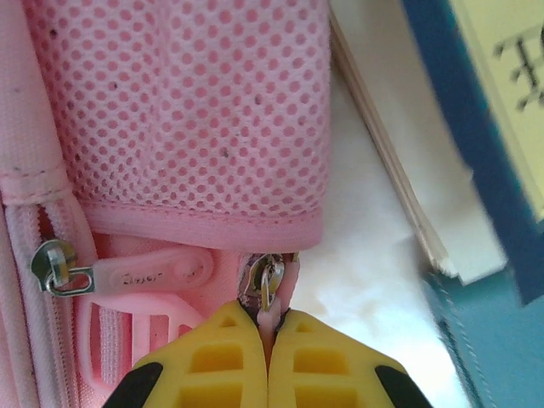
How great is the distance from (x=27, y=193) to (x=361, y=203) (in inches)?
3.88

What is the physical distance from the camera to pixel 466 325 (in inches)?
4.04

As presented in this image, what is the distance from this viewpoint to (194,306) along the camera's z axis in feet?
0.335

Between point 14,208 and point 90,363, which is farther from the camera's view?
point 90,363

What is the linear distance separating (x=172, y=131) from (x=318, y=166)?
3.4 cm

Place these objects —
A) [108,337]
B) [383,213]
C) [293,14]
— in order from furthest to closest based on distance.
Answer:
[383,213] → [108,337] → [293,14]

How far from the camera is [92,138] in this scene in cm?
8.1

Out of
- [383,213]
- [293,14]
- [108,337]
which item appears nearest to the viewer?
[293,14]

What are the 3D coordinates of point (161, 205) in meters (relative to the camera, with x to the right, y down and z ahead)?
(-0.026, 0.000, 0.084)

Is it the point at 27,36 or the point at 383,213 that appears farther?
the point at 383,213

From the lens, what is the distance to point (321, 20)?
67mm

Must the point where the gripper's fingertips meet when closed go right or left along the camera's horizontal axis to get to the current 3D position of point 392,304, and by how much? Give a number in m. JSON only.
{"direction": "right", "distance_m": 0.045}

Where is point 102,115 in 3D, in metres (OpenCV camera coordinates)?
(-0.039, -0.022, 0.079)

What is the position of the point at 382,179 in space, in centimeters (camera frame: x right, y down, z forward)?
(4.1, -1.0, 11.7)

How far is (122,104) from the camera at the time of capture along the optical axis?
3.04 inches

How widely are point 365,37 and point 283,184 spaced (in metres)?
0.070

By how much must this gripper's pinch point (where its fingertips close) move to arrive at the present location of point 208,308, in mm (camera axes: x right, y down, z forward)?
(-19, -3, 9)

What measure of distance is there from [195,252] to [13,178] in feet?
0.148

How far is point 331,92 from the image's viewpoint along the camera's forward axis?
116 mm

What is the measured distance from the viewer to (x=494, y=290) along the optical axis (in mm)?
101

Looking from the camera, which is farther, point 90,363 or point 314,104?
point 90,363

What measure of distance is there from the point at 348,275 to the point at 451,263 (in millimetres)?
36

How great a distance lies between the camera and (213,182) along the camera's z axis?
80 millimetres

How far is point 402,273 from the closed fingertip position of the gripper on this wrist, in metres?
0.056

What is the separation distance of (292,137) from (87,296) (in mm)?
70

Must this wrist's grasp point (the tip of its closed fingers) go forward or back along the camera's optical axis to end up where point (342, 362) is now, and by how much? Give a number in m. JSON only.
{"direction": "back", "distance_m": 0.025}

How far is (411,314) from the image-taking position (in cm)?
12.2
